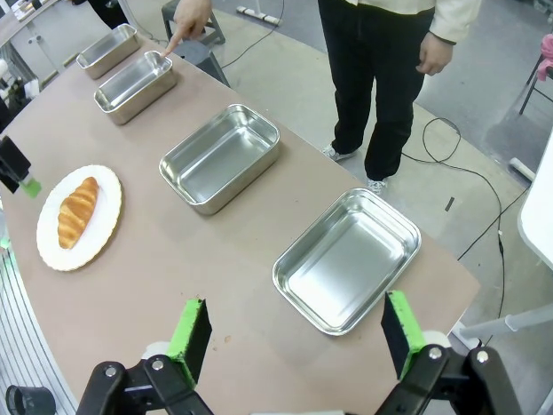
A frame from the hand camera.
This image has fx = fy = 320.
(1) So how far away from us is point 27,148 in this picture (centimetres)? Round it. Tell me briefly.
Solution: In this image, the depth of point 27,148 is roughly 68 cm.
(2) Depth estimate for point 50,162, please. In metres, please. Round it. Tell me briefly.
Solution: Seen from the camera, point 50,162 lies at a depth of 0.64 m.
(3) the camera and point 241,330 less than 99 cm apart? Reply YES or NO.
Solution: YES
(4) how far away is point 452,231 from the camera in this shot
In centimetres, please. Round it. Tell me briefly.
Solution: The depth of point 452,231 is 135 cm.
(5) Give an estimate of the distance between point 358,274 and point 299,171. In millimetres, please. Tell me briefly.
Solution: Point 358,274 and point 299,171 are 193 mm apart.
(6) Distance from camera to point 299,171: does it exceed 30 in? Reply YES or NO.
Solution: NO
